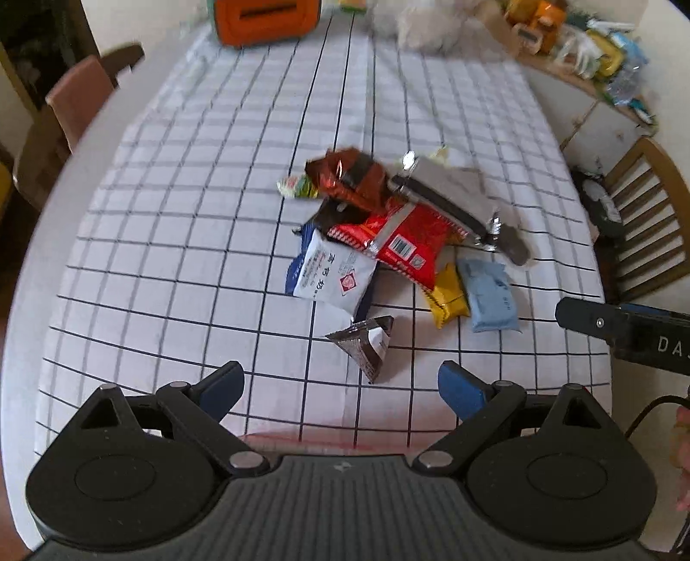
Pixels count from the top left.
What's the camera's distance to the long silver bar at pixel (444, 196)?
30.2 cm.
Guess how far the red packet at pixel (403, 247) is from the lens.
27.0 cm.
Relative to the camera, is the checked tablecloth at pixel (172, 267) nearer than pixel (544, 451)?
No.
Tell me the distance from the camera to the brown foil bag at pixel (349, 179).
28.0 cm.
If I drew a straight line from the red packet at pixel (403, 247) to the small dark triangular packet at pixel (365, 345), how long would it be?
8.8 cm.
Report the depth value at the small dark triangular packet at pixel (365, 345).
25.0 cm.
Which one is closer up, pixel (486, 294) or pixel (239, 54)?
Pixel (486, 294).
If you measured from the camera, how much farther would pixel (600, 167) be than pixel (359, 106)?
34.8 cm.
